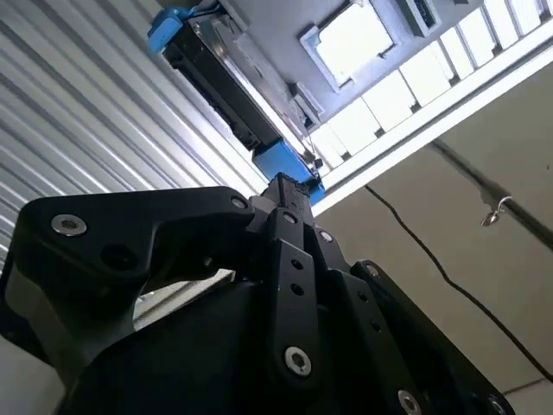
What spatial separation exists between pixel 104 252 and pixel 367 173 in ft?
1.039

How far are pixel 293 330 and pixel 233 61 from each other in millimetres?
134

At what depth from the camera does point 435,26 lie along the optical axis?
10.01 inches

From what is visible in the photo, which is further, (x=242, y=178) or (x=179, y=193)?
(x=242, y=178)

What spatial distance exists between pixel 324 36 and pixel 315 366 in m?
0.267

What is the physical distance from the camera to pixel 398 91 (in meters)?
0.313

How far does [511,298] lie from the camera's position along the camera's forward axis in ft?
2.924

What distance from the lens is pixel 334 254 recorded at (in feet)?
0.387

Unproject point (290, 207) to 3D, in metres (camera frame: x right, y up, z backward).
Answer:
(0.006, -0.001, -0.134)

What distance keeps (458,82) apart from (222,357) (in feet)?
1.090

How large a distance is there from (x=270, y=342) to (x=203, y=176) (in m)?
0.309

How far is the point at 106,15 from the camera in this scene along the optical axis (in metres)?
0.278

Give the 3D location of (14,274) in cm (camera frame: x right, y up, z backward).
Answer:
(-5.4, -1.4, -7.0)

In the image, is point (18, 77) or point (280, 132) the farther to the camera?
point (18, 77)

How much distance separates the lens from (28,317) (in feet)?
0.236

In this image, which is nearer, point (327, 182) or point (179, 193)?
point (179, 193)

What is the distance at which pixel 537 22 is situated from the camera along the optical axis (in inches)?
11.16

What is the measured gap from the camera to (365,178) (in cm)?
36.0

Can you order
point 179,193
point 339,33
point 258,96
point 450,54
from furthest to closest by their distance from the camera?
point 450,54 → point 339,33 → point 258,96 → point 179,193

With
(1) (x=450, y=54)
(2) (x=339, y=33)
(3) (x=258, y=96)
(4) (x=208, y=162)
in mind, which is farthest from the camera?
(4) (x=208, y=162)

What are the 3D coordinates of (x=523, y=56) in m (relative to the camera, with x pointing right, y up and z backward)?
(0.218, 0.131, -0.298)

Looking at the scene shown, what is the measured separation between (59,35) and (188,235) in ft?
0.948

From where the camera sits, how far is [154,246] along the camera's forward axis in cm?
8.7
